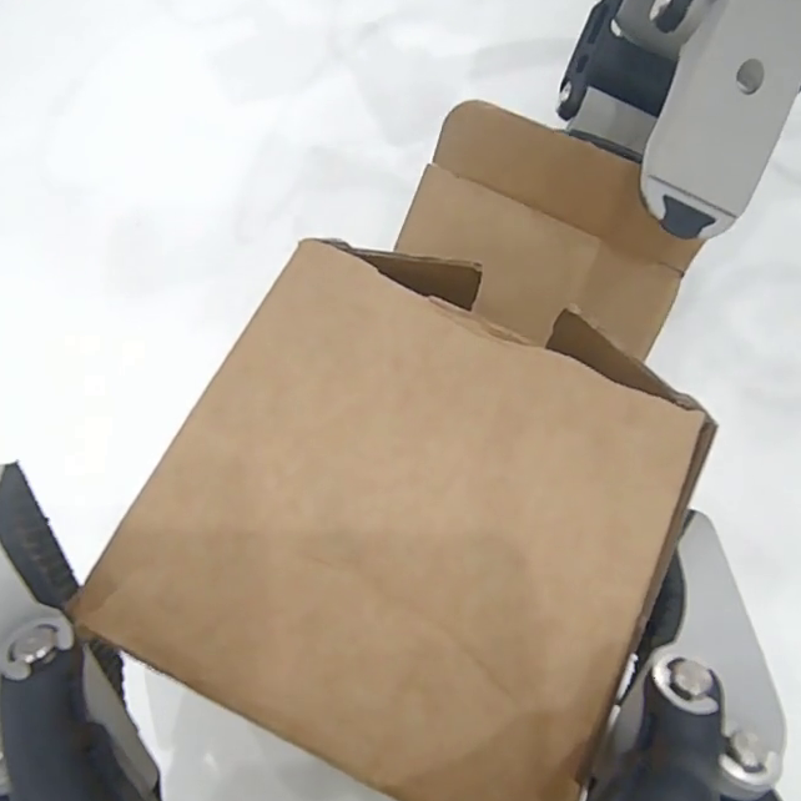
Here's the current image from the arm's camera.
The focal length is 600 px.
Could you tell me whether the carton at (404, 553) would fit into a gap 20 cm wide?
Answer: yes
